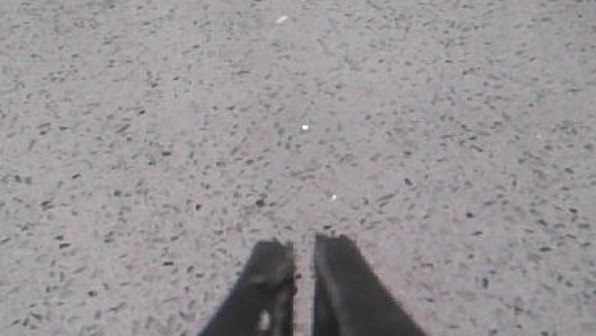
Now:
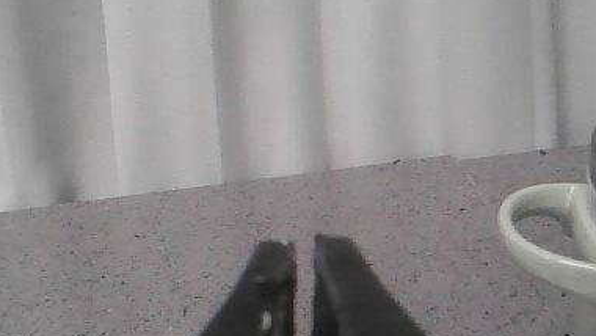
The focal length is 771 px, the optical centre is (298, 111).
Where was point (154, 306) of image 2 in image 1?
out of view
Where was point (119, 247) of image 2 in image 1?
out of view
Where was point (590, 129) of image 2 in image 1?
out of view
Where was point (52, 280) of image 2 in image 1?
out of view
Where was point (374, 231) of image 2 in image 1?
out of view
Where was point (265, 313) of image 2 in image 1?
on the gripper
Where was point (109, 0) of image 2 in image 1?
out of view
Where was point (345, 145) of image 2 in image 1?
out of view
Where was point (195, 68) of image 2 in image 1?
out of view
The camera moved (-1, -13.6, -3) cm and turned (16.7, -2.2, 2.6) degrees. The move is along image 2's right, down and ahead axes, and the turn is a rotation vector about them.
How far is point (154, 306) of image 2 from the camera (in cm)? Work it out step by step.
Same point in image 1: out of view, so can't triangulate
Depth ≈ 50.7 cm
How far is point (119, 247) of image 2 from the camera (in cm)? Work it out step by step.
Same point in image 1: out of view, so can't triangulate
Depth ≈ 59.0 cm
